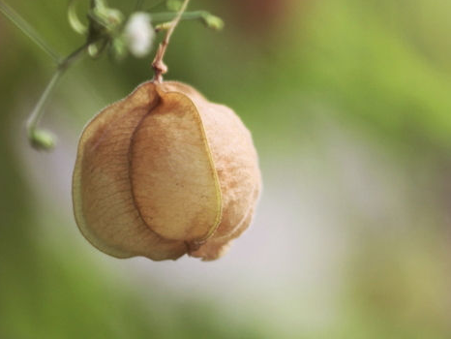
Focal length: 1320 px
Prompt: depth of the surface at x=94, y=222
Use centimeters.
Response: Around 20.7 centimeters.

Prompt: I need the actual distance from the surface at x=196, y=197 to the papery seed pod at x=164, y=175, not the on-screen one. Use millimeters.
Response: Around 6 millimeters, point to point.

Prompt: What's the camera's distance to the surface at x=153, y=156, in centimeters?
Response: About 20.9 centimeters.

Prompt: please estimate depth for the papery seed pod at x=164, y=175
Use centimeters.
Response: About 20.8 centimeters from the camera.

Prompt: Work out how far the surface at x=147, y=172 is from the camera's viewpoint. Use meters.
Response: Looks like 0.209 meters.

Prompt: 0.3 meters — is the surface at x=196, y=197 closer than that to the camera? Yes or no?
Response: yes

